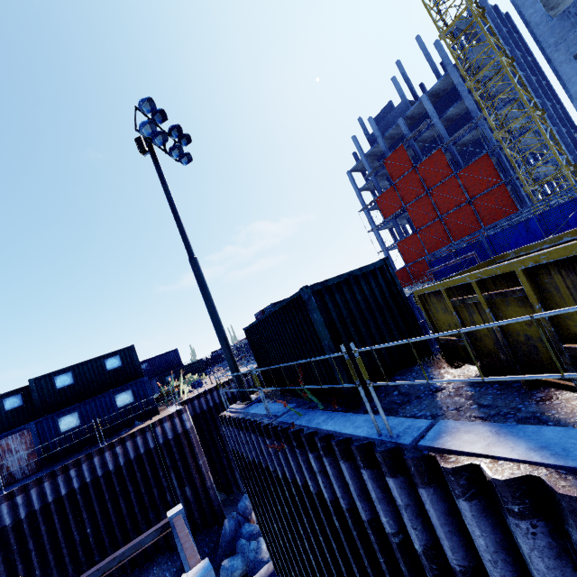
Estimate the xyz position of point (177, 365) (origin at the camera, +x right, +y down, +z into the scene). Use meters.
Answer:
(-14.76, 10.22, 38.25)

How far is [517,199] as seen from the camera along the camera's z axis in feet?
121

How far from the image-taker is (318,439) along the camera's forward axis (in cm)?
505

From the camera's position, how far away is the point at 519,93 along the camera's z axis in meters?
21.6

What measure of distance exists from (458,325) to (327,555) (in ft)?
18.0

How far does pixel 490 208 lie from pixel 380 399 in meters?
38.3

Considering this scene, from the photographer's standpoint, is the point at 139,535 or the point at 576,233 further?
the point at 139,535

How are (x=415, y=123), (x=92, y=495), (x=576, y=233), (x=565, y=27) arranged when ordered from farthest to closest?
(x=415, y=123), (x=92, y=495), (x=565, y=27), (x=576, y=233)

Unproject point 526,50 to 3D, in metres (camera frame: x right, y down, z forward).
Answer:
(34.04, -33.92, 41.19)

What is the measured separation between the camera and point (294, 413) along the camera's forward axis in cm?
697

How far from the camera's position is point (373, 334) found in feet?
20.6

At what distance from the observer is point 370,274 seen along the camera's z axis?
265 inches

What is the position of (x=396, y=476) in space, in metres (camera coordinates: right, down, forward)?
(1.40, 2.44, 3.75)

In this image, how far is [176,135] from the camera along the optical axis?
1216cm

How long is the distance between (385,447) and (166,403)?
72.6 feet

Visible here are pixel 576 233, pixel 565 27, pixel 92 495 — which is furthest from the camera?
pixel 92 495

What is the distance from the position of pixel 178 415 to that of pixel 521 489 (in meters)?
17.9

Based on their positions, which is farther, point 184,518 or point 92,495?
point 92,495

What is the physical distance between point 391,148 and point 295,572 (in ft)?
178

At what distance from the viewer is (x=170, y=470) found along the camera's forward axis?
16.0 metres

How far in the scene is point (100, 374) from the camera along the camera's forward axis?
19.9 meters

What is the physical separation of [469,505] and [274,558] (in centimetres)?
959

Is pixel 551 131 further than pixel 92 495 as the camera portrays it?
Yes
